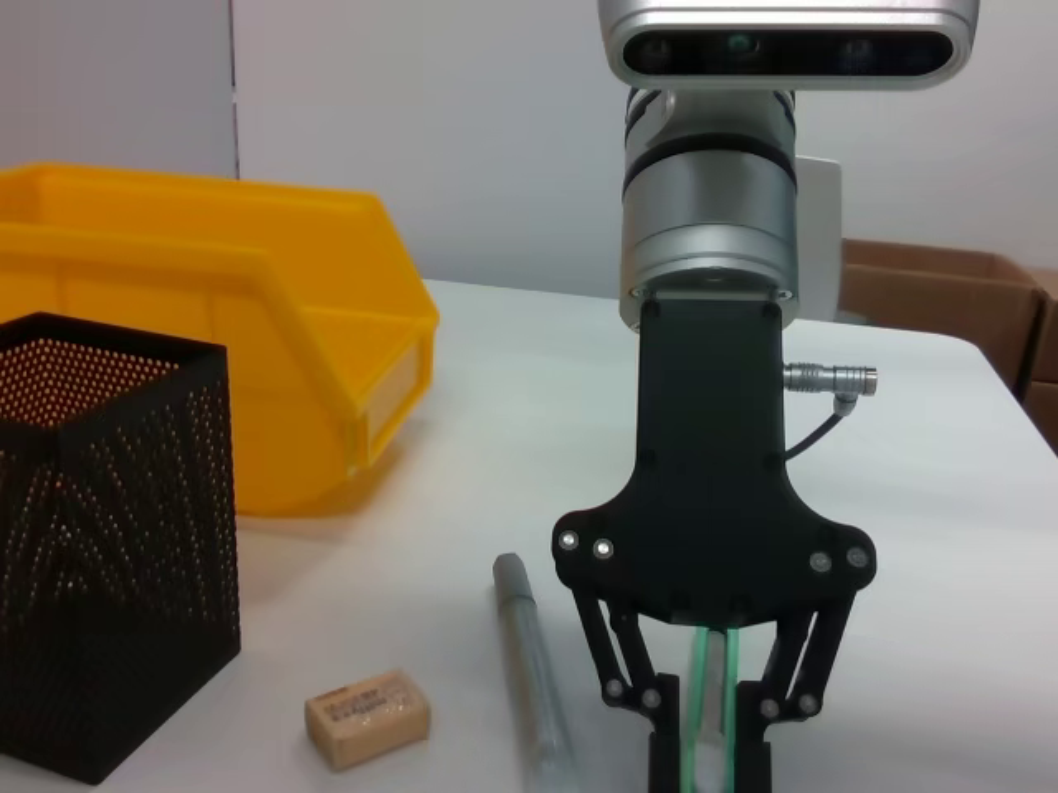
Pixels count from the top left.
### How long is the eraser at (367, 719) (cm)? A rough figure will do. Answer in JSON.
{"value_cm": 4}

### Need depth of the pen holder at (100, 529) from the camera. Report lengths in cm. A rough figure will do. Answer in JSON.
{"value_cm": 27}

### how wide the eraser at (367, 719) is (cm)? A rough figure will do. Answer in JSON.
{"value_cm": 2}

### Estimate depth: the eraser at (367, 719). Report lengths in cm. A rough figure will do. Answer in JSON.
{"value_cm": 30}

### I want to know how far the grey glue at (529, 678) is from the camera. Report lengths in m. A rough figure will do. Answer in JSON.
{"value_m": 0.32}

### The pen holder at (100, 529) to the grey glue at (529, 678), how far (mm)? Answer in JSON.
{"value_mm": 139}

